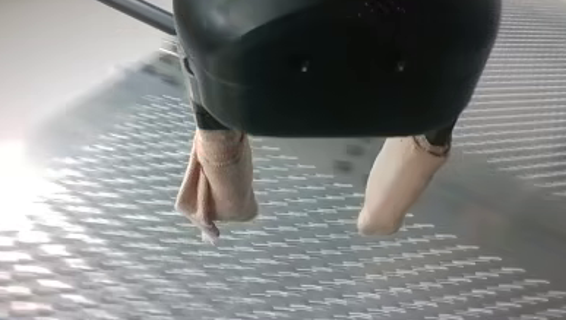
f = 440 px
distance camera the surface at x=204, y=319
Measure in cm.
30.5
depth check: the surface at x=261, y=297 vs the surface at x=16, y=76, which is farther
surface at x=16, y=76
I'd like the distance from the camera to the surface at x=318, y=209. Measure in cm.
40.5
